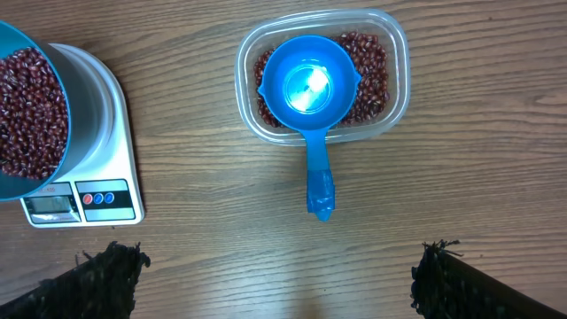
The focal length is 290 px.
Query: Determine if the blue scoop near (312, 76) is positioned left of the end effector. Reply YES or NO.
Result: NO.
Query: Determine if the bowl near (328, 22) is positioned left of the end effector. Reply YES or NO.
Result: NO.
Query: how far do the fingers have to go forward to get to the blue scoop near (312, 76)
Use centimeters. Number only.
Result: 23.5
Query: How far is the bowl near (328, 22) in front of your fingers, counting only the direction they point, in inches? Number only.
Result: 8.5
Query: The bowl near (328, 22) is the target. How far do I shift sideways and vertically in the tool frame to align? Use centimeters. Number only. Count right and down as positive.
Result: (4.2, -7.5)
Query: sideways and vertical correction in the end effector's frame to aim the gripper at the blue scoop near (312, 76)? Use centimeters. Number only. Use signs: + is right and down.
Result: (3.1, -2.4)
